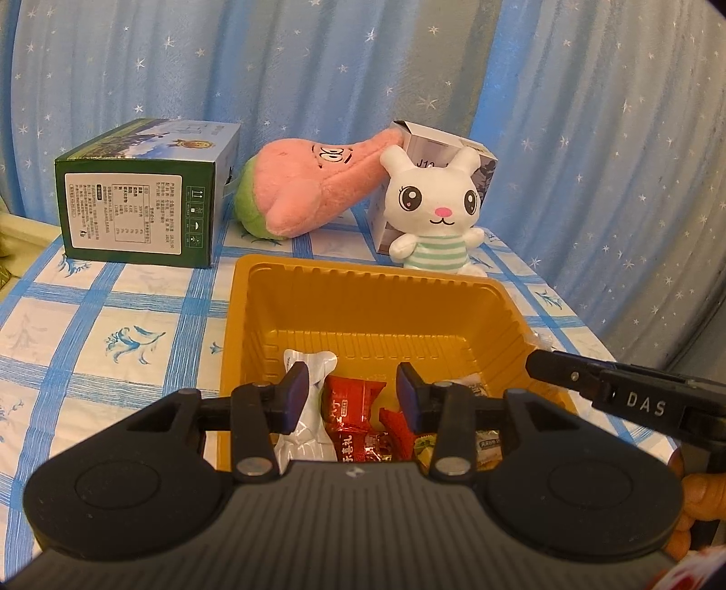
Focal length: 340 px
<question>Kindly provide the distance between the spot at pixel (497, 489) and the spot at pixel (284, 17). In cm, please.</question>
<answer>70.6</answer>
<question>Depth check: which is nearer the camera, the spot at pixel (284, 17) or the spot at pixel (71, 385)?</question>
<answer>spot at pixel (71, 385)</answer>
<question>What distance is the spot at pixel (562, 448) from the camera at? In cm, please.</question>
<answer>5.7</answer>
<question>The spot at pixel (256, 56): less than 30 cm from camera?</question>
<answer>no</answer>
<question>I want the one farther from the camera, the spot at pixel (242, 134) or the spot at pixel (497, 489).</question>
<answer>spot at pixel (242, 134)</answer>
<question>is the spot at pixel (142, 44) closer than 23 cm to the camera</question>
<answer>no</answer>
